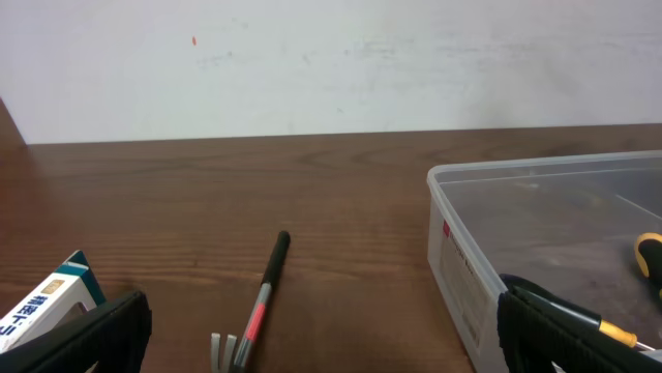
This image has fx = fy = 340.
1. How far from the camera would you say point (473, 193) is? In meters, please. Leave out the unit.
0.323
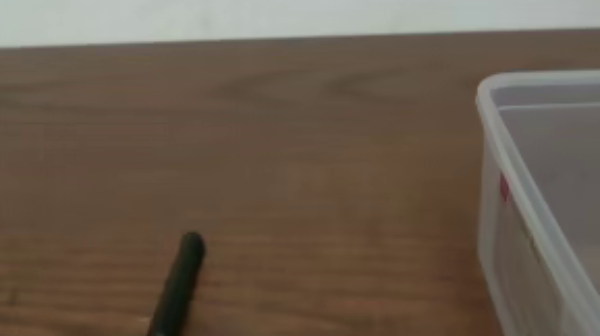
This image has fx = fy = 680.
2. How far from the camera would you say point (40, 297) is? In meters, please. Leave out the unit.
0.351
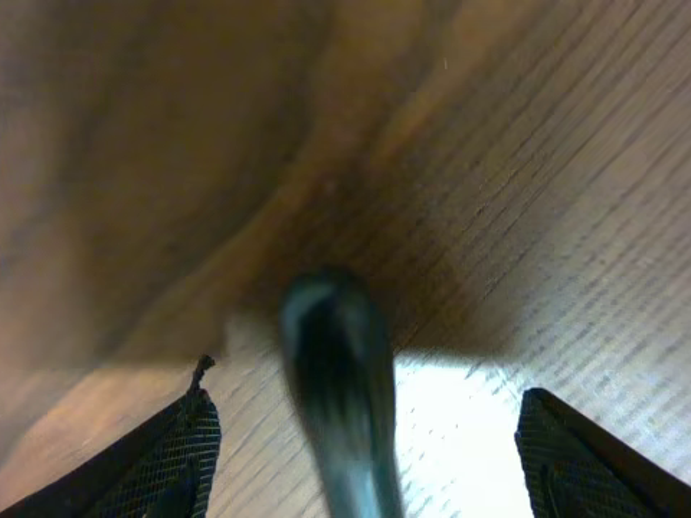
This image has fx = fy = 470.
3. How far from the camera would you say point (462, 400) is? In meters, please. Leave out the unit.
0.113
